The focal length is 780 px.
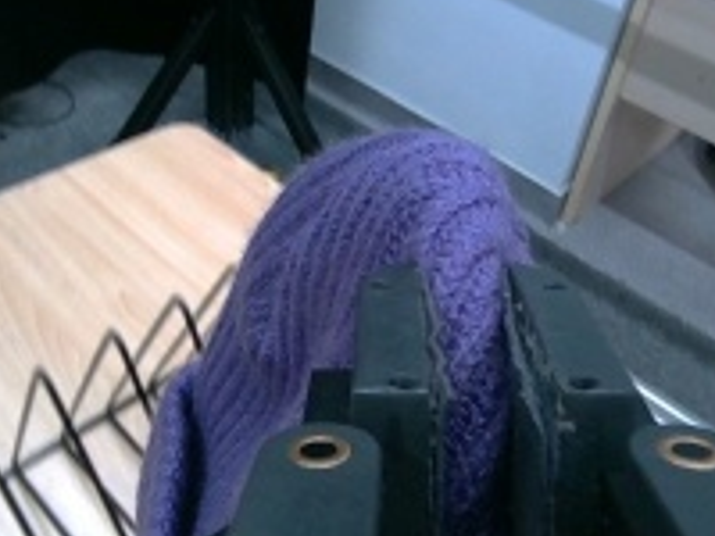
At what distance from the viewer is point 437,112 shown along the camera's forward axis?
5.703ft

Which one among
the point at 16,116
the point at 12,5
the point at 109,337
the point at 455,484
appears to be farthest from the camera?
the point at 16,116

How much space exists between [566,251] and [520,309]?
1.532m

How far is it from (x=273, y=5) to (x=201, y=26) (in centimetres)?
15.8

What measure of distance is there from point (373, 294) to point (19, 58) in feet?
5.811

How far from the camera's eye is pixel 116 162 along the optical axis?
2.286 feet

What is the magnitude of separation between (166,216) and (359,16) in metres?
1.252

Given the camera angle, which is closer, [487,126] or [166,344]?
[166,344]

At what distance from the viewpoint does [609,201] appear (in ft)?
5.603

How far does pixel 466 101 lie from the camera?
1666mm

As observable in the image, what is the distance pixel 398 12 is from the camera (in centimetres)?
168.6

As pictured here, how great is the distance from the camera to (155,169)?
693 mm

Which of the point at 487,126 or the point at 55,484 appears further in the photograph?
the point at 487,126

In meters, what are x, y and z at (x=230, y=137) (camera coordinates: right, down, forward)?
(-0.284, -0.295, 1.777)

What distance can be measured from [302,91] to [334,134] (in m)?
0.270

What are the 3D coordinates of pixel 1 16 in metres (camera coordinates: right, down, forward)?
(-0.701, -0.499, 1.573)

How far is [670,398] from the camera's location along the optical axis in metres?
1.313

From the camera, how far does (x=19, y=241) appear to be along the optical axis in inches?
24.12

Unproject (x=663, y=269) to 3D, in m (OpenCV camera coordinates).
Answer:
(0.625, 0.004, 1.555)

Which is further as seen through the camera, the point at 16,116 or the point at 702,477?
the point at 16,116

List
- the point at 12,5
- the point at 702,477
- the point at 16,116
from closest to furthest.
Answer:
the point at 702,477 → the point at 12,5 → the point at 16,116

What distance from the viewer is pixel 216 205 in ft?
2.185
